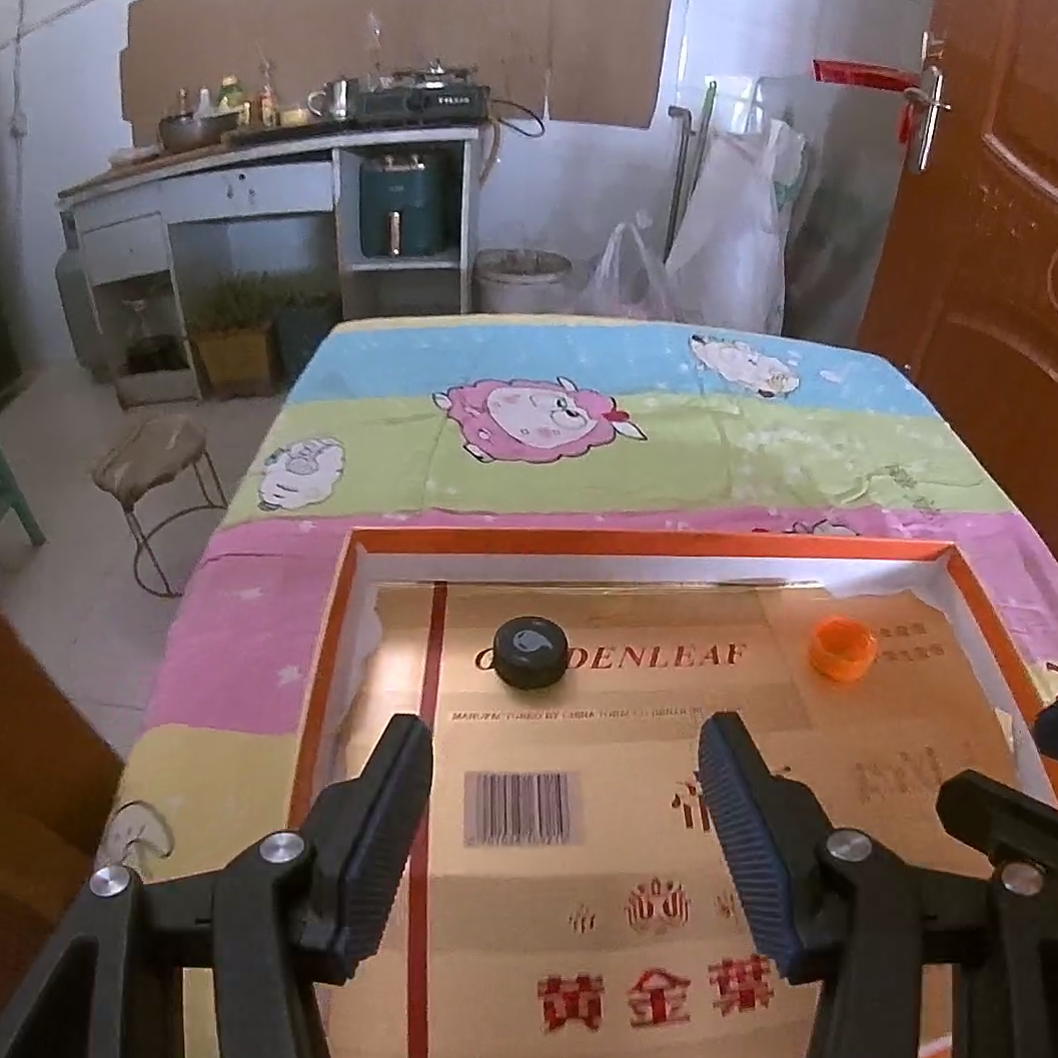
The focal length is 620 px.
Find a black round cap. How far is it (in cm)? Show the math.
Position in the image: (534, 652)
Edges: (491, 653), (571, 653)
Size in pixels = 571 − 491 = 80 px
Physical size ≈ 3.1 cm
Distance = focal length × physical size ÷ size in pixels = 620 × 3.1 ÷ 80 = 24.0 cm
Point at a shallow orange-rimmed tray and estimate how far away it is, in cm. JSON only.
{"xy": [647, 542], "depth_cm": 26.8}
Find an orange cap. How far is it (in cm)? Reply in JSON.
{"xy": [844, 647], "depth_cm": 25.7}
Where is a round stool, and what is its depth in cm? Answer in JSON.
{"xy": [156, 469], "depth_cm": 93.1}
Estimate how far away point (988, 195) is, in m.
0.57
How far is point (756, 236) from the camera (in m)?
1.18
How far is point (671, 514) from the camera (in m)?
0.33
